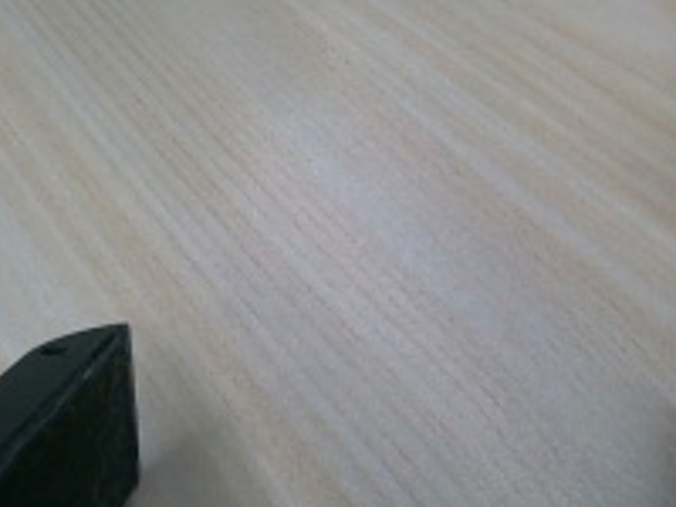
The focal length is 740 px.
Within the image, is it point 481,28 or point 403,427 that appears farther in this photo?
point 481,28

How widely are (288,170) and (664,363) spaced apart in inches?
2.71

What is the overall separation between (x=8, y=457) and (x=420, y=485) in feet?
0.187

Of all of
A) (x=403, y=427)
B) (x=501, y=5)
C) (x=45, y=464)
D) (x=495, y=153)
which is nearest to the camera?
(x=45, y=464)

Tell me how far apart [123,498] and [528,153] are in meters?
0.087

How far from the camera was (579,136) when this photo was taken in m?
0.133

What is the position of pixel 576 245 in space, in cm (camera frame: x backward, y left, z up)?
(-12.0, -3.9, 0.1)

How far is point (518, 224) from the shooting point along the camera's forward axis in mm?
123

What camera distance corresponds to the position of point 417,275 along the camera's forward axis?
118mm

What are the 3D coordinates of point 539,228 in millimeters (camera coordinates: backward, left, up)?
(-123, -34, 4)

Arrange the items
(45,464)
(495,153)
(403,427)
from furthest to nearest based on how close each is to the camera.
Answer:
(495,153)
(403,427)
(45,464)

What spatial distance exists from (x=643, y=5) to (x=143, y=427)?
127 mm

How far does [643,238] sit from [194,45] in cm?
9.1

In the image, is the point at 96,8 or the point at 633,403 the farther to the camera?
the point at 96,8

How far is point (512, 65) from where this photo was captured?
0.143m

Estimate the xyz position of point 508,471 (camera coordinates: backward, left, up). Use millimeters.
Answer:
(-100, -24, -30)

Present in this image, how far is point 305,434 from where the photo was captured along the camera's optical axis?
0.103 m

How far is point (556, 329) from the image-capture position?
11.2 centimetres

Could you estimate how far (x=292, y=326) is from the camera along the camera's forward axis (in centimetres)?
11.3

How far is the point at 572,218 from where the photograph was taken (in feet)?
0.404

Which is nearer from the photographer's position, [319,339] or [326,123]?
[319,339]

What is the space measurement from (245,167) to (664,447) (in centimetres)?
8.1

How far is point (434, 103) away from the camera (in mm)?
138
